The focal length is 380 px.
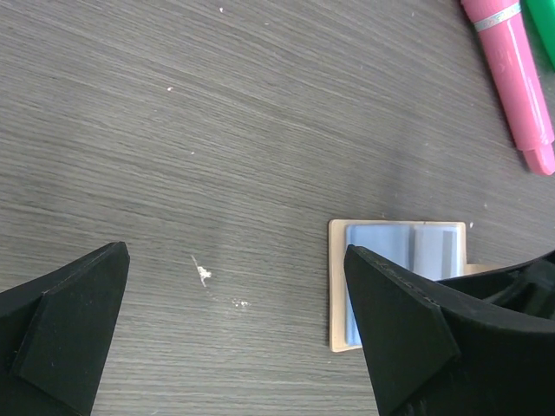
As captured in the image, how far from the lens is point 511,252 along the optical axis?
1.362 ft

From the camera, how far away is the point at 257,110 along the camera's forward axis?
0.913 feet

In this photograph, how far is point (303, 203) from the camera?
29.5cm

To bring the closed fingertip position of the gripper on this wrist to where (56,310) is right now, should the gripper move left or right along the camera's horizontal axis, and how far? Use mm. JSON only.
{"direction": "left", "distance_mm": 38}

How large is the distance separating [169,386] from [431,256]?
9.68 inches

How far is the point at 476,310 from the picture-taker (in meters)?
0.09

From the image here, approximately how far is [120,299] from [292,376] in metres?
0.19

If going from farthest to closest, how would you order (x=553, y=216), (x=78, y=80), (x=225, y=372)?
(x=553, y=216), (x=225, y=372), (x=78, y=80)

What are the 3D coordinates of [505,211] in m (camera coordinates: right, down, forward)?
(0.236, 0.003, 0.412)

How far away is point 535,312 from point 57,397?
0.629 feet

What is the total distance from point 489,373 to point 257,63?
0.844 ft

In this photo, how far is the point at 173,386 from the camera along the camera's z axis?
243 mm

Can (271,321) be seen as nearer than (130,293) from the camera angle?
No

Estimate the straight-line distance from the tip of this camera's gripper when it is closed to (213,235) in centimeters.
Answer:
11.4

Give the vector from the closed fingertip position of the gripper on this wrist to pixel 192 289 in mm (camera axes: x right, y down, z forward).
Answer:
(-40, 37, 103)

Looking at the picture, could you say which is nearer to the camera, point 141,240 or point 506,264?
point 141,240

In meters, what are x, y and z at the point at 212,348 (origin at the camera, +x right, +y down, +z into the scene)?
(-0.045, 0.098, 0.257)

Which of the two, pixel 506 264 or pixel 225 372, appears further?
pixel 506 264

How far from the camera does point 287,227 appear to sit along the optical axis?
28.7cm

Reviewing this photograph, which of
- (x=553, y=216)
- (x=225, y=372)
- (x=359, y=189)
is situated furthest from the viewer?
(x=553, y=216)

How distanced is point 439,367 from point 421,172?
29.6 cm

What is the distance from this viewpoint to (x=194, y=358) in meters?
0.25

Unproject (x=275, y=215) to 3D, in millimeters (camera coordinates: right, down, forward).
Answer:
(-2, 5, 283)

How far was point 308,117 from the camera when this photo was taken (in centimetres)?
30.0

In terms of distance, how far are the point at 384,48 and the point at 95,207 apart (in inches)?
10.91

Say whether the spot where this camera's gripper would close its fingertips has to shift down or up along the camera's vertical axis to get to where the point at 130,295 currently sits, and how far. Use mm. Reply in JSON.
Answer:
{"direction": "down", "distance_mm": 38}

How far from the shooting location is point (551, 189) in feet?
1.49
